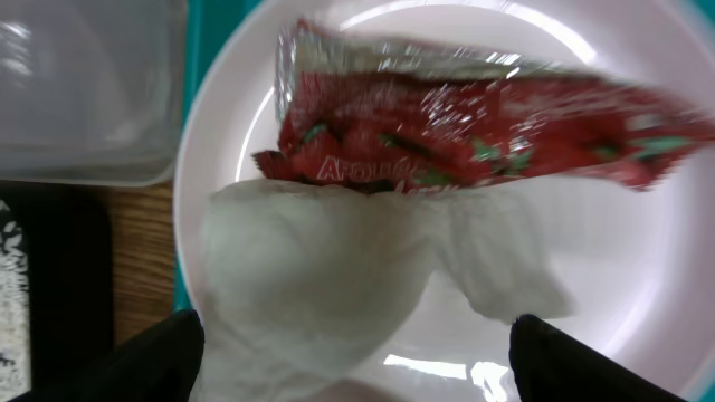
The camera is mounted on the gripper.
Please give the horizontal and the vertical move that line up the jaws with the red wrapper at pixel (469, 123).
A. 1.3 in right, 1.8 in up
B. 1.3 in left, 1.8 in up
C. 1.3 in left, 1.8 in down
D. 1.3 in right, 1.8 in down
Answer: A.
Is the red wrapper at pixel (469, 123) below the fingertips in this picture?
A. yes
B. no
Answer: B.
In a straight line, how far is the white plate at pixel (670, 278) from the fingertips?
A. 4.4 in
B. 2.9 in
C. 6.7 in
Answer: A.
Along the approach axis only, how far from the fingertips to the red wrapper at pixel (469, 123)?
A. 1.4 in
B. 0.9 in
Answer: A.
